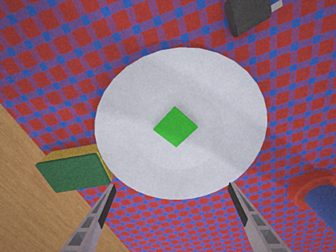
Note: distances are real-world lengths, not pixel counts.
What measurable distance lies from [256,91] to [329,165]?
0.240 metres

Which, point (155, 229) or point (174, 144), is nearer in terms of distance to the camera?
point (174, 144)

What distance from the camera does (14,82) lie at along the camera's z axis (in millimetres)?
185

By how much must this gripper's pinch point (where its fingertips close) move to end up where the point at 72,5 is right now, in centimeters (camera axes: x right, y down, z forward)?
(-10.7, -18.3, 3.3)

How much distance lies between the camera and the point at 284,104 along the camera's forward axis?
0.206 meters

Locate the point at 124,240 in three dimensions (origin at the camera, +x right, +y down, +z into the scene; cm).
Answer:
(-10.8, 28.7, 35.0)

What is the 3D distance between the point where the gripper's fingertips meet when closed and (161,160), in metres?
0.121

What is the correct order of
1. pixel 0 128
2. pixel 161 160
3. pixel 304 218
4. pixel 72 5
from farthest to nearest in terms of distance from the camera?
pixel 0 128 → pixel 304 218 → pixel 161 160 → pixel 72 5

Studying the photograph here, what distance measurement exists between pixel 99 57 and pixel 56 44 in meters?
0.049

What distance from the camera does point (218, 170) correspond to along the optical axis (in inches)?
9.47

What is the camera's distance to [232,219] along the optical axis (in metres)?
0.323

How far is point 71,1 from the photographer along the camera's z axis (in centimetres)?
15.1

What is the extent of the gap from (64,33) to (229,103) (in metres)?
0.221

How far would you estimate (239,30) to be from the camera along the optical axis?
0.151 metres

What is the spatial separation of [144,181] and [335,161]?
13.72 inches

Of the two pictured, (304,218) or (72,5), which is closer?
(72,5)

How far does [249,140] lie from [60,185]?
11.79 inches

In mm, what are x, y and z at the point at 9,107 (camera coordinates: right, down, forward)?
(-226, -26, 199)

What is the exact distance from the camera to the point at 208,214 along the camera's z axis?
31.4 centimetres

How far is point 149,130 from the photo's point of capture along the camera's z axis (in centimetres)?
21.5

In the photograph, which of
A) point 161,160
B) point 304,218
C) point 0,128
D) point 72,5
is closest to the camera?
point 72,5

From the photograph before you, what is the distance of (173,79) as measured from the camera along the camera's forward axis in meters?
0.178

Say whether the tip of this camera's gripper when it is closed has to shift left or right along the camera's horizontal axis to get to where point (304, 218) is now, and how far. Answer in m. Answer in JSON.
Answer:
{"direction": "right", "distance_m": 0.316}

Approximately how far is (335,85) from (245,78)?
0.473 ft

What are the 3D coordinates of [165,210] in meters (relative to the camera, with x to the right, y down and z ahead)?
(-0.006, 0.183, 0.303)

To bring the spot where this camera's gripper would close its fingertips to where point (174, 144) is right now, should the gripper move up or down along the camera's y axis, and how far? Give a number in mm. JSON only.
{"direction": "up", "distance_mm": 24}
